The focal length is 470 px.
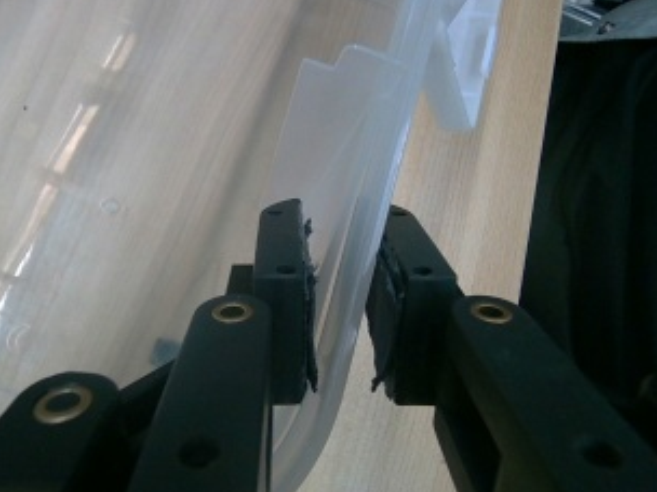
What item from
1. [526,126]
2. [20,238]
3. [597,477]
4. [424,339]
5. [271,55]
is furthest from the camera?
[526,126]

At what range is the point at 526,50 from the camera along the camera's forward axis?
24.4 cm

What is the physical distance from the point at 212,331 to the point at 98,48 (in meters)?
0.173

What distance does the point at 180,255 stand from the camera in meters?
0.174

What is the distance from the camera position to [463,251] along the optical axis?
204 millimetres

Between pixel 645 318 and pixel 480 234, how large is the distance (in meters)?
0.083

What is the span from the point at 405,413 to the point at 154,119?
152mm

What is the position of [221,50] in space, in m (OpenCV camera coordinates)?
(-0.047, -0.085, 0.202)

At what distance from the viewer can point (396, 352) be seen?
0.081 m

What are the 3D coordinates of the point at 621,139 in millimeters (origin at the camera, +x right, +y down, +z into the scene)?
(150, -55, 250)

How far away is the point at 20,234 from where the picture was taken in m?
0.162

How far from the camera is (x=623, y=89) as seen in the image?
0.879 feet

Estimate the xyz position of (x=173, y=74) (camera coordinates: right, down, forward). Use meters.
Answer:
(-0.065, -0.072, 0.193)

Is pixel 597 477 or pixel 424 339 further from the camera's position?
pixel 424 339

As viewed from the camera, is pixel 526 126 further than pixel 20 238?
Yes

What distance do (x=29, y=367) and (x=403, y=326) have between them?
138 mm

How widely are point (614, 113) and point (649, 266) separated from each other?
0.090m

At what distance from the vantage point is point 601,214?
240mm

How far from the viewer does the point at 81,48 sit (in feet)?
0.611

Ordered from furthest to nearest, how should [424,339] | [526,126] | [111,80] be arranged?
[526,126]
[111,80]
[424,339]

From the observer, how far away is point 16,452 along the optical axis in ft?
0.153

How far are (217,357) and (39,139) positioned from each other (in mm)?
157
